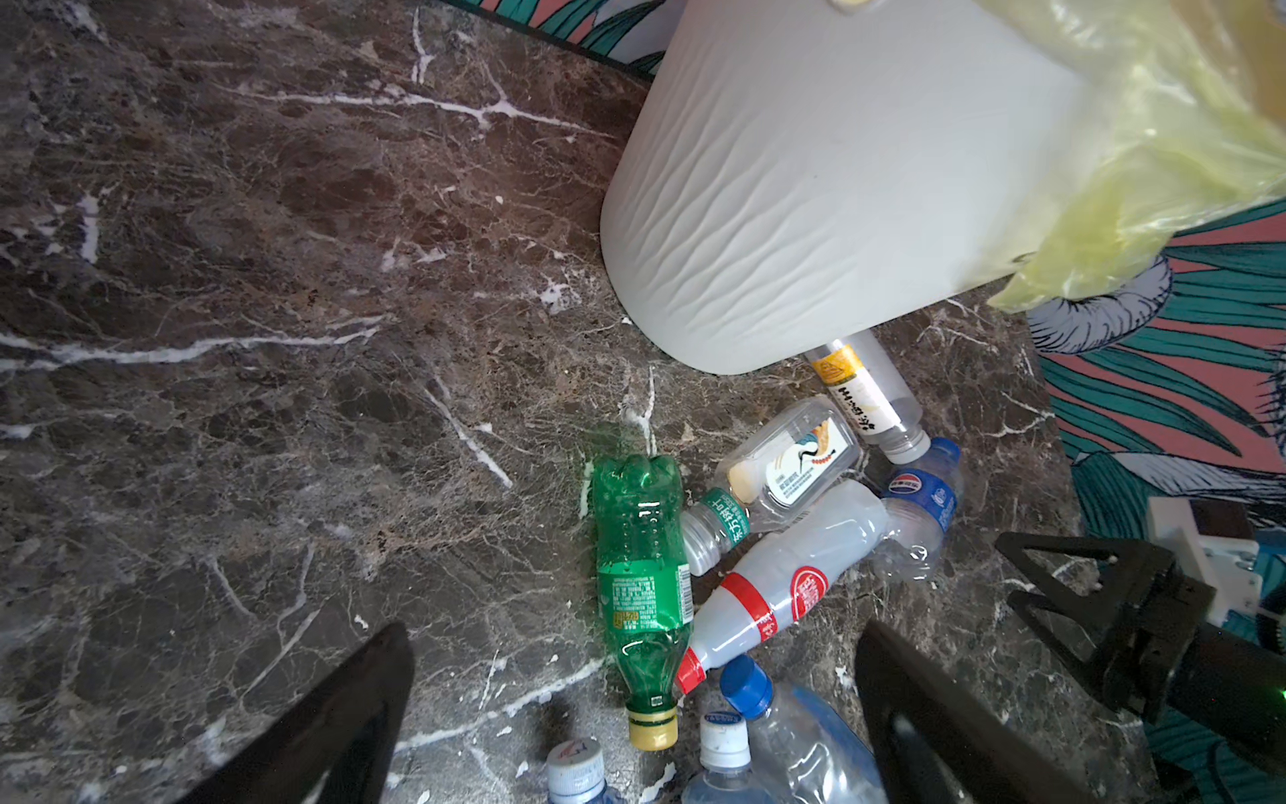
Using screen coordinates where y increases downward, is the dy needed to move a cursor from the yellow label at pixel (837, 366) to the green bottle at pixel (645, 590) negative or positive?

positive

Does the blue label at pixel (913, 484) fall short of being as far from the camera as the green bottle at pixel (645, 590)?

no

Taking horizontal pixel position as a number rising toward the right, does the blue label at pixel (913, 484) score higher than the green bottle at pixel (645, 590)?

yes

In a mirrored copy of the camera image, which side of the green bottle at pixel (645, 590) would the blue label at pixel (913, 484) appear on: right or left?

left

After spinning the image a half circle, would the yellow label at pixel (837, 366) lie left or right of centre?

left

